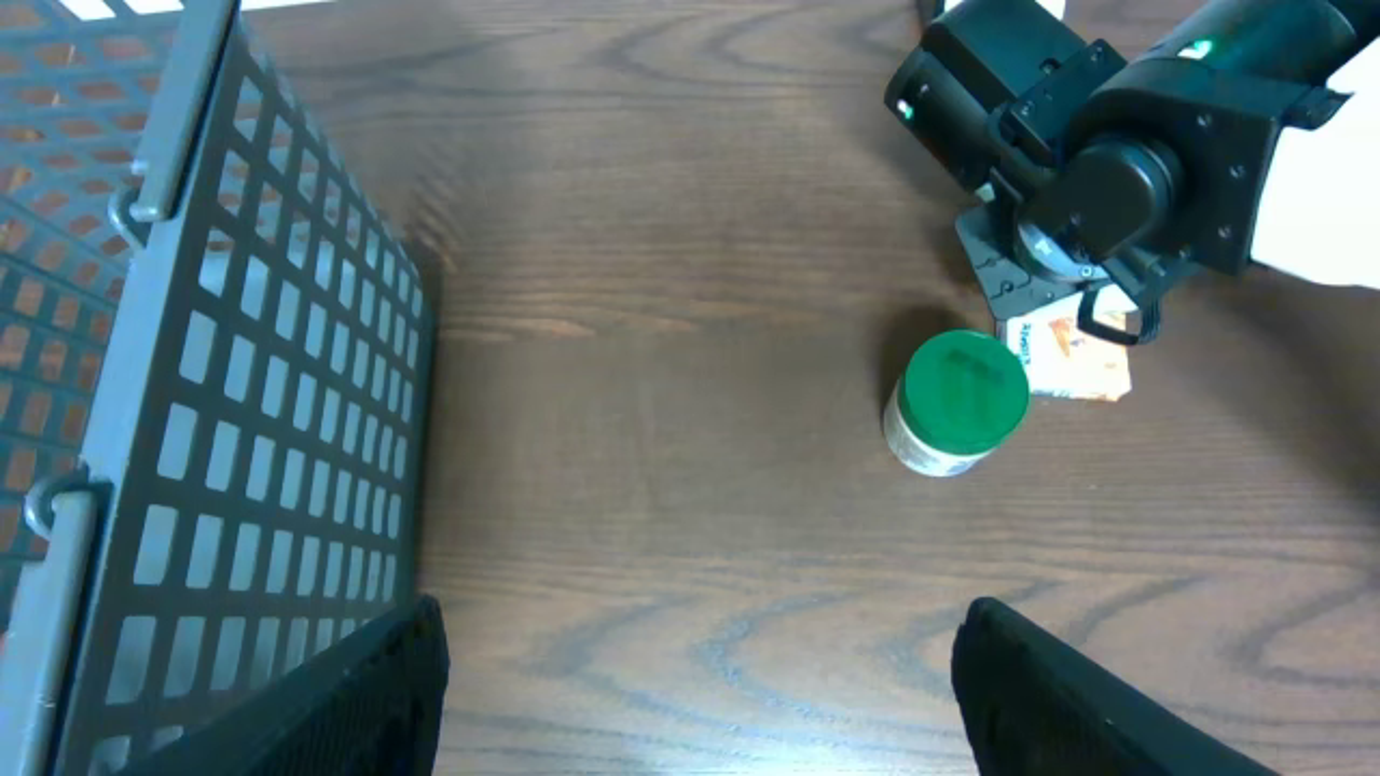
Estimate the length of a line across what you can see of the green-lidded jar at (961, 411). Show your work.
Real size: about 6.3 cm
Edges: (910, 360), (997, 447)
Size in pixels = sqrt((997 - 910)^2 + (447 - 360)^2) = 123 px
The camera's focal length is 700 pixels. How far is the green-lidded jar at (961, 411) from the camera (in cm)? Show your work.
Depth = focal length * real size / size in pixels = 700 * 6.3 / 123 = 35.9 cm
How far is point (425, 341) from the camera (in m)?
0.482
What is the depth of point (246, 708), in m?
0.065
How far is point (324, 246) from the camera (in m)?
0.343
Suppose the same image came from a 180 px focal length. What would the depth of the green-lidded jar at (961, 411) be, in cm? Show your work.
Depth = focal length * real size / size in pixels = 180 * 6.3 / 123 = 9.2 cm
